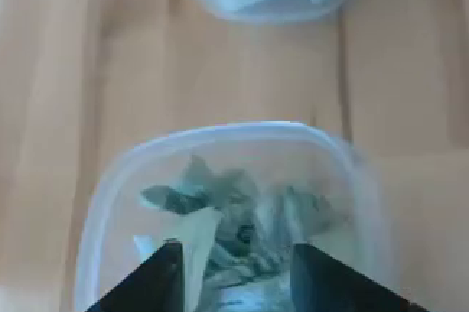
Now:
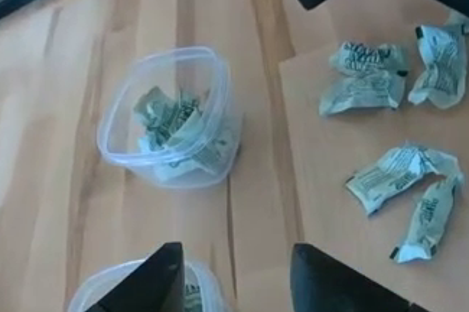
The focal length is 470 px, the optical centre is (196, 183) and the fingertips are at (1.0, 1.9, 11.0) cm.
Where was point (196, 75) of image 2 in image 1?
out of view
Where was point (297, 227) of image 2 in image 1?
out of view
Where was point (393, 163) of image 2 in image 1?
out of view
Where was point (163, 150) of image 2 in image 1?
out of view
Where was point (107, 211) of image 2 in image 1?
[141, 57]
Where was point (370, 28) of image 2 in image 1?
out of view
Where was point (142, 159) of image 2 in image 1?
out of view
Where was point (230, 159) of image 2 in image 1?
out of view
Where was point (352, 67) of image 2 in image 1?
out of view
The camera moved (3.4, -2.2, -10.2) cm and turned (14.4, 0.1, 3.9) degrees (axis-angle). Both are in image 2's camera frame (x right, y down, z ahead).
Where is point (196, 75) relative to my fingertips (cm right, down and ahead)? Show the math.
Match in image 1: out of view, so can't triangulate
Estimated depth ≈ 35.9 cm
Right of the camera = (x - centre x) * depth / focal length = (196 - 196) * 35.9 / 470 = 0.0 cm
Down from the camera = (y - centre y) * depth / focal length = (75 - 183) * 35.9 / 470 = -8.2 cm
Offset = (right, down, depth) - fingertips = (0.0, -8.2, 35.9) - (1.0, 1.9, 11.0) = (-1.0, -10.1, 24.9) cm
Between the fingers? no
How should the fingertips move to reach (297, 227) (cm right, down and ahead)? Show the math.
Match in image 1: out of view, so can't triangulate
Estimated depth ≈ 26.0 cm
Right of the camera = (x - centre x) * depth / focal length = (297 - 196) * 26.0 / 470 = 5.6 cm
Down from the camera = (y - centre y) * depth / focal length = (227 - 183) * 26.0 / 470 = 2.4 cm
Offset = (right, down, depth) - fingertips = (5.6, 2.4, 26.0) - (1.0, 1.9, 11.0) = (4.6, 0.5, 15.0) cm
Between the fingers? no
